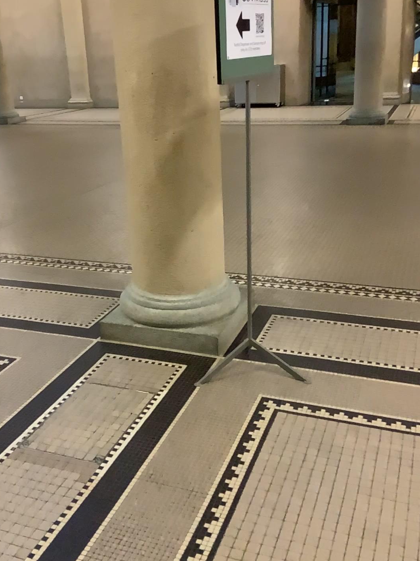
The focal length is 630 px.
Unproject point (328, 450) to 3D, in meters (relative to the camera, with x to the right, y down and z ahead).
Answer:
(0.48, 0.68, 2.57)

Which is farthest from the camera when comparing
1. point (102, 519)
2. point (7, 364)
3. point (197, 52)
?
point (7, 364)

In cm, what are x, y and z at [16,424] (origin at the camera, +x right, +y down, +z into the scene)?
(-86, 64, 282)

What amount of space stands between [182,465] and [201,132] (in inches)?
65.6

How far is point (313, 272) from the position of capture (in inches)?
175

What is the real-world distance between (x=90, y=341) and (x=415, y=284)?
2.15 m

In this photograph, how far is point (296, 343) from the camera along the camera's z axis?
137 inches

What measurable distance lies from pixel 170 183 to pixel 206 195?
22 centimetres

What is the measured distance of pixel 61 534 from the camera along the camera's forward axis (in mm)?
2171

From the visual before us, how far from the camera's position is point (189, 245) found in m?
3.40

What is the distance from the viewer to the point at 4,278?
14.9 ft

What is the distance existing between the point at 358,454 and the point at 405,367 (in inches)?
30.4

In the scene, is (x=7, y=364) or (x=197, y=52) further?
(x=7, y=364)

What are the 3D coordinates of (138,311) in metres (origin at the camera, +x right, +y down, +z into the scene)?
(-0.40, 0.17, 3.53)

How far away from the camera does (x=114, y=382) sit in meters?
3.14

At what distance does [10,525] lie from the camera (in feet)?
7.29

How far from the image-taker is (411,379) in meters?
3.06

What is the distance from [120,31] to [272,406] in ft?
6.38

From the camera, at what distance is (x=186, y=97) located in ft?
10.3

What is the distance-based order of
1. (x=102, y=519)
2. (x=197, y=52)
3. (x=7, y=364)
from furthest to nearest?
(x=7, y=364) > (x=197, y=52) > (x=102, y=519)

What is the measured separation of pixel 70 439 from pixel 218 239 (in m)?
1.41
